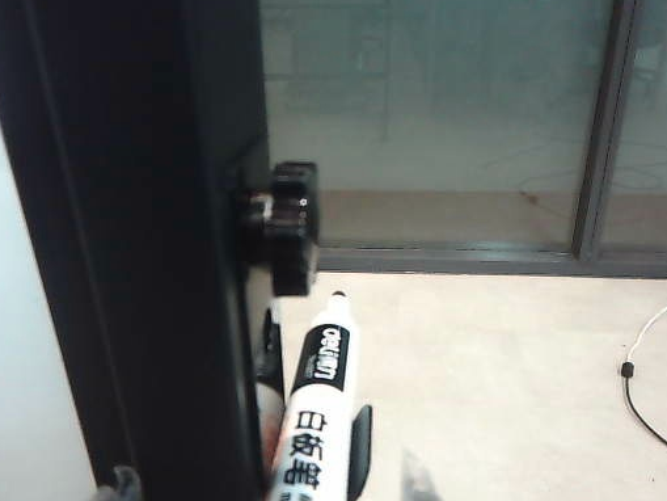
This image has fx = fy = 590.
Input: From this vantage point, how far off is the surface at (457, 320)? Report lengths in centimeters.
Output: approx. 167.4 centimeters
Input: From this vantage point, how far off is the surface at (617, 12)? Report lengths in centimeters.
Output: approx. 153.0 centimeters
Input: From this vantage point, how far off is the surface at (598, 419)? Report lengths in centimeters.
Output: approx. 131.9 centimeters
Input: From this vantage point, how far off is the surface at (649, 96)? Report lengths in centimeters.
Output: approx. 163.1 centimeters
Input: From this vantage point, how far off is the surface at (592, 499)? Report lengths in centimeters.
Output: approx. 111.9 centimeters
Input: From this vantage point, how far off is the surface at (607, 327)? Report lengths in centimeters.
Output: approx. 164.7 centimeters
